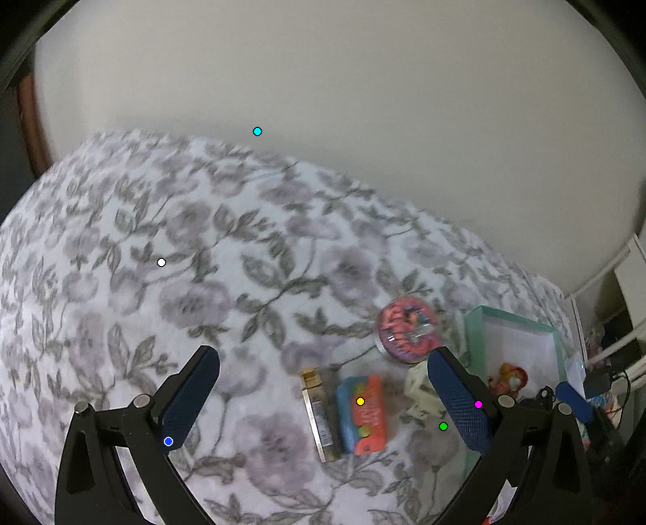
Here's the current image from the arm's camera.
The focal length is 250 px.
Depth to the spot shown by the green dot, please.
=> The camera is 8.0 in from the spot shown by the green dot.
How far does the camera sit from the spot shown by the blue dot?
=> About 2.2 in from the camera.
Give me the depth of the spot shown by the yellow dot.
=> 7.4 in.
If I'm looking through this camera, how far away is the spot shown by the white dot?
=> About 9.2 in.
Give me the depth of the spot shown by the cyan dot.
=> Its depth is about 14.5 in.
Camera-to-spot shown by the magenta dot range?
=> Around 2.5 in.
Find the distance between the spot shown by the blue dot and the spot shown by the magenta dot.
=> Best guess: 4.0 in.
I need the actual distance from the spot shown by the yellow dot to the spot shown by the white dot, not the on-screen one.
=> approx 9.7 in
